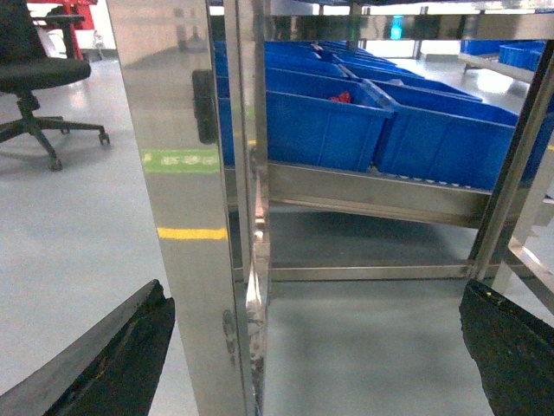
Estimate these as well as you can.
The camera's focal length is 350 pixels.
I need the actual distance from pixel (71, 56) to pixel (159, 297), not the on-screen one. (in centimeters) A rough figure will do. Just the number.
219
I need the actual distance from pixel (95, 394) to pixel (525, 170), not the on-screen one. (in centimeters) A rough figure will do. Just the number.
88
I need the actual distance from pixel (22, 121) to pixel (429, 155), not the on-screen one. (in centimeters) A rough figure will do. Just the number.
191
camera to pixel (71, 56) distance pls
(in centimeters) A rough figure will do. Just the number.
180
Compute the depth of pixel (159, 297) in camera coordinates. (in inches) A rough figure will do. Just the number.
4
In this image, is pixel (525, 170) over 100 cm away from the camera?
No
